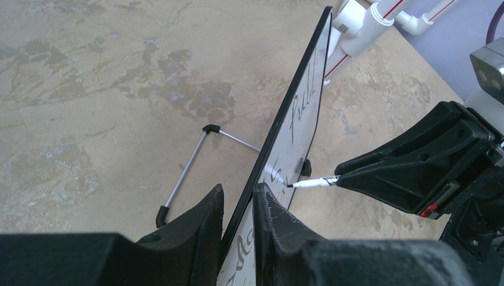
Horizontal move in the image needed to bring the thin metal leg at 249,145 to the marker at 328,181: right.
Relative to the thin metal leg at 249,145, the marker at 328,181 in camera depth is closer.
